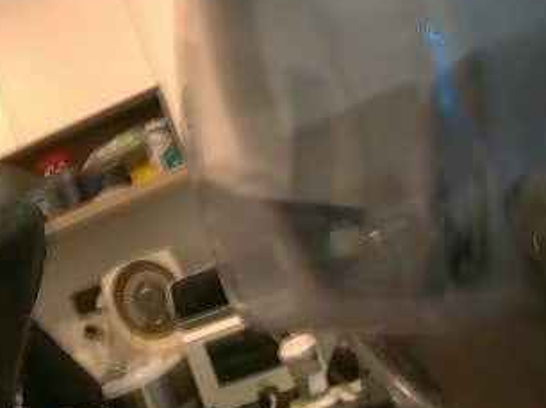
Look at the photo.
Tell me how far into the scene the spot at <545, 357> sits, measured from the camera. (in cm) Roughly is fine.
The depth of the spot at <545, 357> is 12 centimeters.
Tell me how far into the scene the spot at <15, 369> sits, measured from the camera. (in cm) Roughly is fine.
The depth of the spot at <15, 369> is 8 centimeters.
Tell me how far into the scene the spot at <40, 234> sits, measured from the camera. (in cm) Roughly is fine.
The depth of the spot at <40, 234> is 9 centimeters.
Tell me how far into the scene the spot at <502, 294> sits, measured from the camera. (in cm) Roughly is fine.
The depth of the spot at <502, 294> is 12 centimeters.
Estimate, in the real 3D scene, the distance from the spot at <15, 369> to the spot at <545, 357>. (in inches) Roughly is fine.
The Euclidean distance from the spot at <15, 369> to the spot at <545, 357> measures 3 inches.
